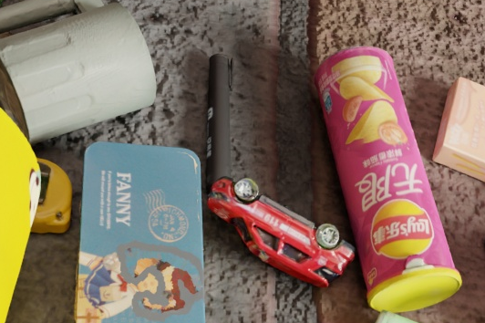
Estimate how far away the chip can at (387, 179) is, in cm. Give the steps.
Edge pixels: (338, 52), (419, 310)
Physical size parallel to the image plane ~ 21.6 cm
Size in pixels = sqrt((419 - 338)**2 + (310 - 52)**2) = 270 px
Focal length ~ 840 px
Distance = focal length * physical size / size in pixels = 840 * 21.6 / 270 = 67.2 cm
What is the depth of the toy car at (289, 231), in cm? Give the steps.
Edge pixels: (208, 191), (346, 268)
Physical size parallel to the image plane ~ 11.9 cm
Size in pixels = sqrt((346 - 208)**2 + (268 - 191)**2) = 158 px
Distance = focal length * physical size / size in pixels = 840 * 11.9 / 158 = 63.3 cm
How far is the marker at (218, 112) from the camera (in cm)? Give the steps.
Edge pixels: (219, 53), (218, 180)
Physical size parallel to the image plane ~ 10.4 cm
Size in pixels = sqrt((219 - 218)**2 + (180 - 53)**2) = 127 px
Distance = focal length * physical size / size in pixels = 840 * 10.4 / 127 = 68.8 cm
